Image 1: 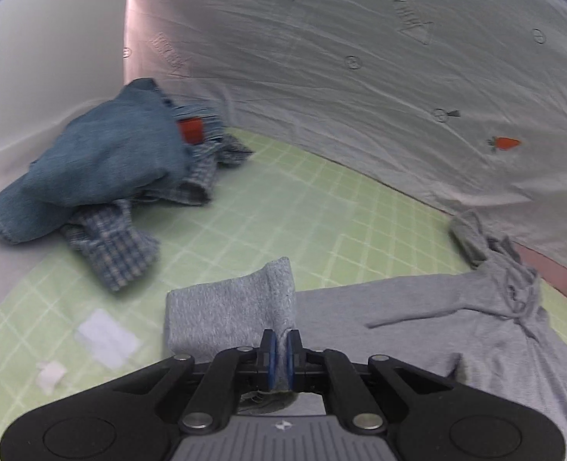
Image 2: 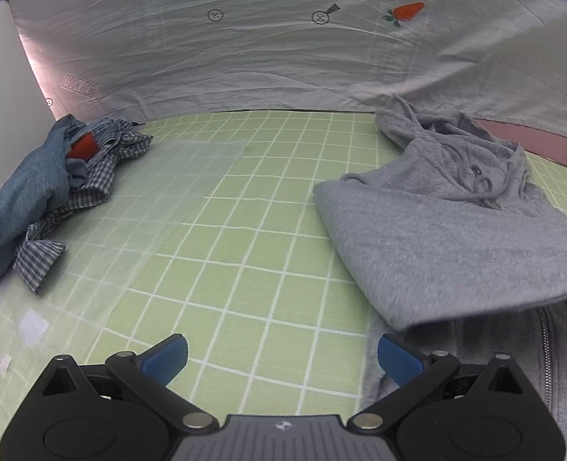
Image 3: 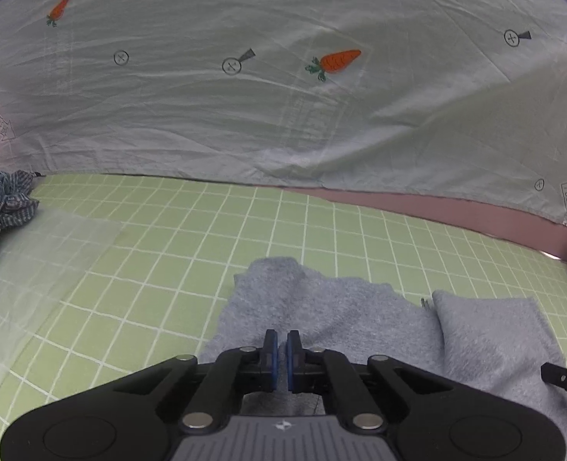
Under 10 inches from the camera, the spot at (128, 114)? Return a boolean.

false

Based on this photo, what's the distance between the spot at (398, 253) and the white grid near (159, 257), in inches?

11.4 inches

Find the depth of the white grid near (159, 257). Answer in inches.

11.7 inches

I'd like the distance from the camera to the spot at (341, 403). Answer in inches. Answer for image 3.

2.5 inches

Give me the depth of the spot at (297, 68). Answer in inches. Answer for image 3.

13.7 inches

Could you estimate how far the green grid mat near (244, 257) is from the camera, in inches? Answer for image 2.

10.5 inches

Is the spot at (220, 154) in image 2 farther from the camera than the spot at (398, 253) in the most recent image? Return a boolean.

true

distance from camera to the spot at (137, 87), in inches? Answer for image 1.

18.4 inches

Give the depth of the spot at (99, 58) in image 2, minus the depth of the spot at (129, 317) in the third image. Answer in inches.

10.6 inches

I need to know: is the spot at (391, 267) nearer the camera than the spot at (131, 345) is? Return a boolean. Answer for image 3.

false

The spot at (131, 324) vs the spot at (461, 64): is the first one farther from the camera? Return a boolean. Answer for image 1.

false

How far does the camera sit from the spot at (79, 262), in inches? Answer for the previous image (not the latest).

11.5 inches

